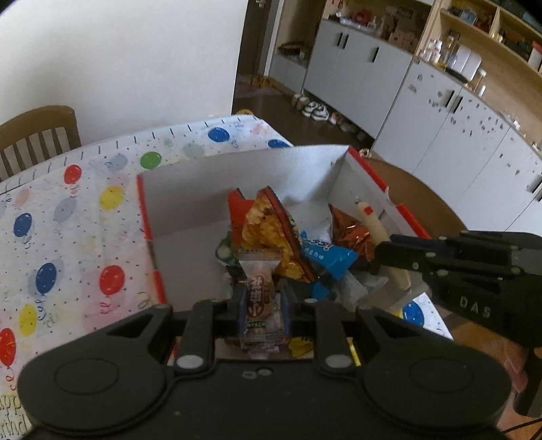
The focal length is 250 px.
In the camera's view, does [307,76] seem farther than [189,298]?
Yes

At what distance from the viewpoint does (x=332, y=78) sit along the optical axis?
189.9 centimetres

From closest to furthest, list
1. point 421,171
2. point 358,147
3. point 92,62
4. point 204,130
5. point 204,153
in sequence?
point 204,153, point 204,130, point 92,62, point 421,171, point 358,147

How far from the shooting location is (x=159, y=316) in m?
0.08

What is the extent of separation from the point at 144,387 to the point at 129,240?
291 mm

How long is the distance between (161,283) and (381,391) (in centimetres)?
16.1

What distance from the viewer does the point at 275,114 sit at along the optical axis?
2.15 metres

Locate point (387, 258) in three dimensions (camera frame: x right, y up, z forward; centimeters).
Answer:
(9.1, -2.1, 17.3)

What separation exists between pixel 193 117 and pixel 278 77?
1852 mm

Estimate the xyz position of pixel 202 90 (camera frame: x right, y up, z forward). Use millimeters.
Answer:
(-305, 675, 1055)

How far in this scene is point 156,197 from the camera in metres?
0.26

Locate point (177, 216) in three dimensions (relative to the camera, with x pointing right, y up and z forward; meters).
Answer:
(-0.108, 0.017, 0.296)

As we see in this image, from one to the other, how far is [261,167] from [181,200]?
102 mm

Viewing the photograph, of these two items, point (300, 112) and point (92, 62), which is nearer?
point (92, 62)

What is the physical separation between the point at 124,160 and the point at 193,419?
445 mm

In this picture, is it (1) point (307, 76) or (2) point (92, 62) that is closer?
(2) point (92, 62)

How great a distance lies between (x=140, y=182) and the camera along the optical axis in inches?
8.82

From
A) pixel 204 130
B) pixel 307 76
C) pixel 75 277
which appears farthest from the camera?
pixel 307 76

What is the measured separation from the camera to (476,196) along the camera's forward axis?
1240mm

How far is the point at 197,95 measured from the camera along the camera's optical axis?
1.06 meters

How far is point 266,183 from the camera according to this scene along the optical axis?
1.055 feet

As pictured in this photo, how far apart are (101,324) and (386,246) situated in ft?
0.95

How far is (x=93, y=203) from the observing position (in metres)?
0.32
